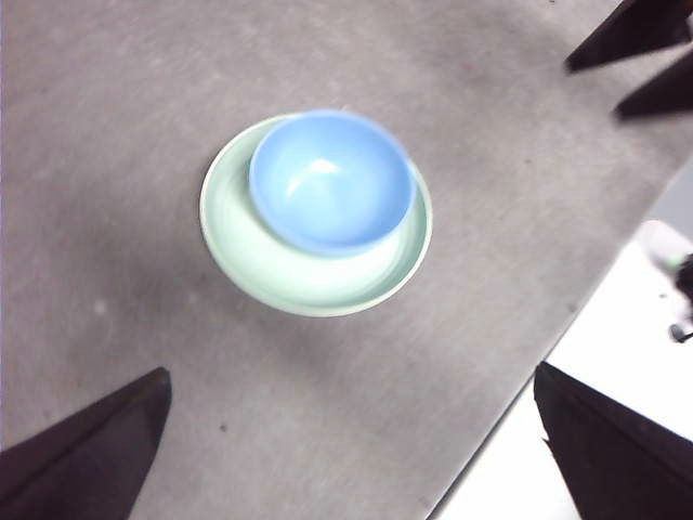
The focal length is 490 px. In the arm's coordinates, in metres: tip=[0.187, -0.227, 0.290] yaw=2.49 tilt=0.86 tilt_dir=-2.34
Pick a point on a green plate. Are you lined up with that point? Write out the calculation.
Green plate: at (272, 272)
Going straight down, the gripper lands at: (310, 475)
Gap right in the image ≈ -0.039 m
Gap up in the image ≈ 0.155 m
Image right, in the arm's axes = (cos(yaw), sin(yaw)) = (cos(2.49), sin(2.49)) = (-0.795, 0.606)
Image up, in the arm's axes = (-sin(yaw), cos(yaw)) = (-0.606, -0.795)
Move = gap right * image right + gap up * image up = -0.039 * (-0.795, 0.606) + 0.155 * (-0.606, -0.795) = (-0.063, -0.147) m
Goal = tip + move = (0.187, -0.227) + (-0.063, -0.147) = (0.124, -0.374) m
Length of the move = sqrt((-0.063)^2 + (-0.147)^2) = 0.160 m
Lined up (within 0.02 m)? 0.160 >= 0.02, so no
